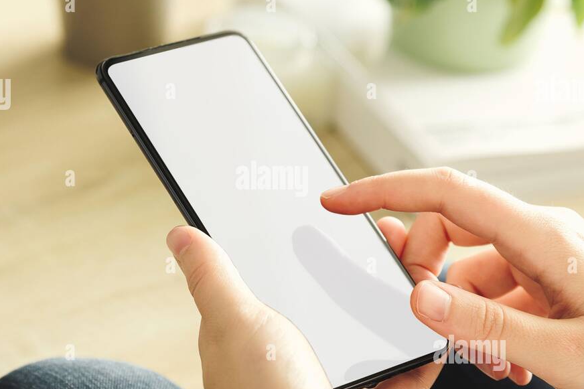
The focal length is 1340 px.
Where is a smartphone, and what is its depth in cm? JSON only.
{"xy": [269, 202], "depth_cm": 47.6}
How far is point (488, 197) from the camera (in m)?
0.457
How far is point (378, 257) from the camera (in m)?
0.485
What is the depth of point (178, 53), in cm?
49.1
